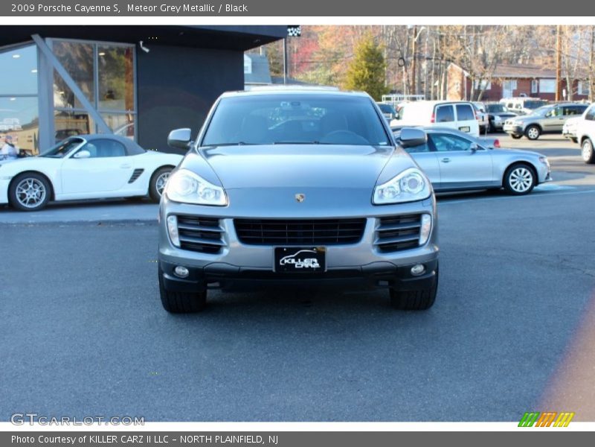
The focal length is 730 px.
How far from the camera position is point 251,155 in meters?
5.75

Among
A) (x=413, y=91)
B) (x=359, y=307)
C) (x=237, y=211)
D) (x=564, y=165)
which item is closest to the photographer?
(x=237, y=211)

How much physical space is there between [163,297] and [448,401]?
2.44m

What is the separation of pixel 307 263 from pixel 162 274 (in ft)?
3.80

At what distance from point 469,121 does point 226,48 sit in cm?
812

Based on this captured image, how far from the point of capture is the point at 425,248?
521 cm

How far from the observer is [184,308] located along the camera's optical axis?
5664 millimetres

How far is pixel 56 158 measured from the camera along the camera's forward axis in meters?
13.0

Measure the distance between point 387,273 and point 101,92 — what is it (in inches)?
609

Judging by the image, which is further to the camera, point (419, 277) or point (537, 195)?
point (537, 195)

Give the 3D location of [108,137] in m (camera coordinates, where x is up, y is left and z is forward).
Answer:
(1.56, 3.44, 13.30)

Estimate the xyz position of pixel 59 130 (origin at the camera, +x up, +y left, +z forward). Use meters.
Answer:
(2.32, 5.90, 18.20)

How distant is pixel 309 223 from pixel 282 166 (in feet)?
2.19

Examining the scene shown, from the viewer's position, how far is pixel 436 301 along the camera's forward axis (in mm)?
6160

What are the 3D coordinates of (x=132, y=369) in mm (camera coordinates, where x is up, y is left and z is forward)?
(-911, 1031, 4566)

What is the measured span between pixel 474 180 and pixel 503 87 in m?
63.7

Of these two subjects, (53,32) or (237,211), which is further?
(53,32)

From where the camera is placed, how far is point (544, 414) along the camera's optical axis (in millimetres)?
3879

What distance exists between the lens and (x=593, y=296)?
632 centimetres

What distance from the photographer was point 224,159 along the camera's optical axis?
18.5 feet

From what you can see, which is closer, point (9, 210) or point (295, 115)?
point (295, 115)

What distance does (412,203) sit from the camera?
17.1ft

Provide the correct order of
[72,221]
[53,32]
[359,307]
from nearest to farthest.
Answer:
[359,307]
[72,221]
[53,32]
